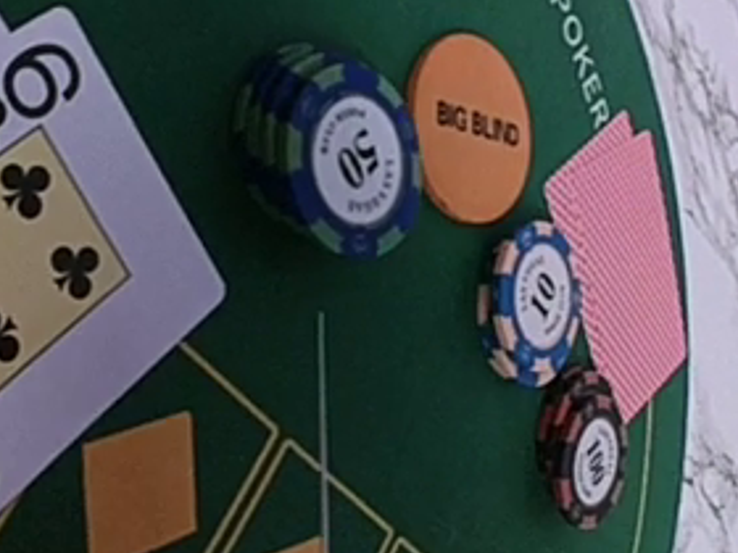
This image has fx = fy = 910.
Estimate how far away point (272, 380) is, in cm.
18.2
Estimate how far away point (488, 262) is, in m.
0.234
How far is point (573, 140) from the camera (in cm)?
26.9
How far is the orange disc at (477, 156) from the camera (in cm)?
23.0
